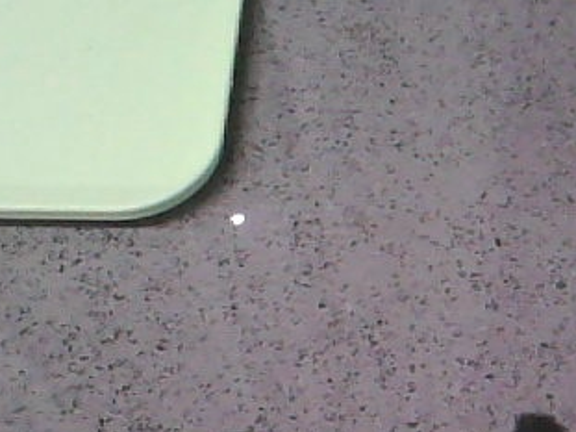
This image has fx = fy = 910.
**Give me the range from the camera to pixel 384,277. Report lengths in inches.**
12.4 inches

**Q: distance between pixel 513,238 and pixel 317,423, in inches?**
3.8 inches

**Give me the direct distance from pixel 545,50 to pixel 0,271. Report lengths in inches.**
8.9 inches

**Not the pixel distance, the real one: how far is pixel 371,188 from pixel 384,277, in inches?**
1.5 inches

